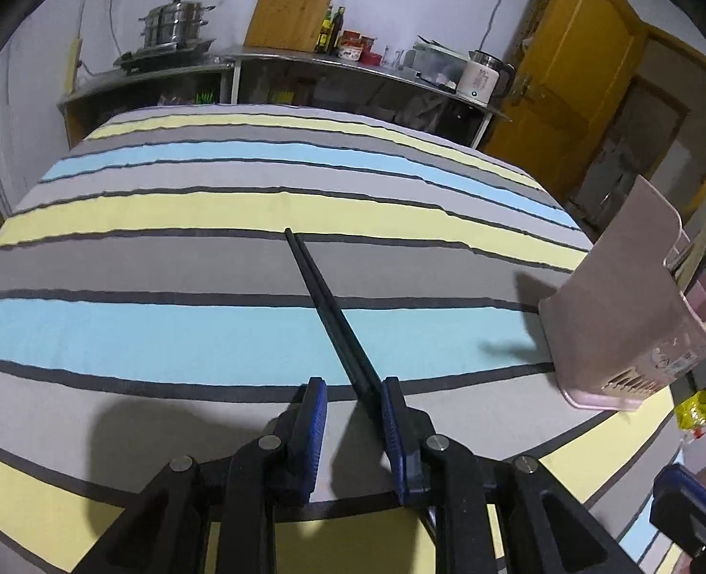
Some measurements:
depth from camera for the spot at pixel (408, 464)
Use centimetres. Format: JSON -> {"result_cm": 6.9}
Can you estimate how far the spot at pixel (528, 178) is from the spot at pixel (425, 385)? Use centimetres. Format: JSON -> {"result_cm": 50.2}
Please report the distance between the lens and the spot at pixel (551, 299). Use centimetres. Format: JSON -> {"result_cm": 20.0}
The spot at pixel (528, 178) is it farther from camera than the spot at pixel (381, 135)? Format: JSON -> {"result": true}
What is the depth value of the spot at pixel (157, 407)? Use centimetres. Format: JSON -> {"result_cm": 9.9}
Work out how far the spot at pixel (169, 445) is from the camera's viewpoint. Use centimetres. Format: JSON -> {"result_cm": 9.1}
